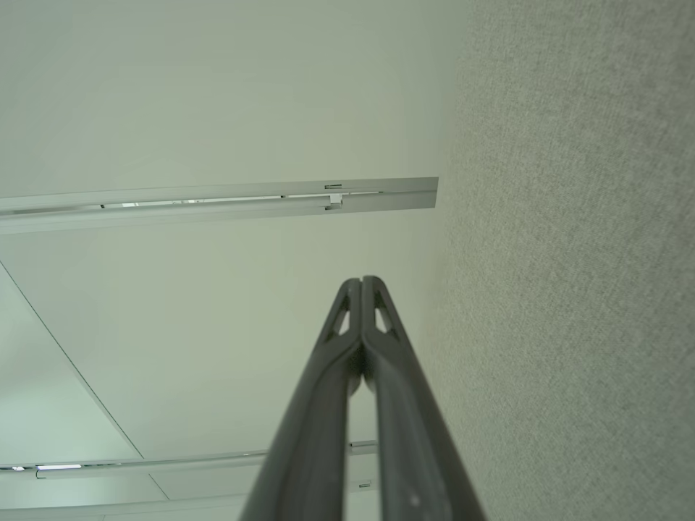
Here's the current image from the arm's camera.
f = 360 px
Q1. The spot at (x=228, y=302) is how far from the camera?
[a] 259 millimetres
[b] 386 millimetres
[c] 577 millimetres
[d] 861 millimetres
A1. d

Q2. The spot at (x=40, y=460) is how far from the camera?
[a] 478 millimetres
[b] 1099 millimetres
[c] 724 millimetres
A2. b

Q3. The spot at (x=146, y=429) is how far from the camera?
[a] 1080 millimetres
[b] 614 millimetres
A3. a

Q4. The spot at (x=105, y=228) is how far from the camera?
[a] 1390 millimetres
[b] 722 millimetres
A4. b

Q5. The spot at (x=607, y=437) is how far from the camera?
[a] 167 millimetres
[b] 465 millimetres
[c] 279 millimetres
[d] 778 millimetres
A5. a

Q6. The spot at (x=239, y=319) is how far from the camera?
[a] 894 millimetres
[b] 593 millimetres
A6. a

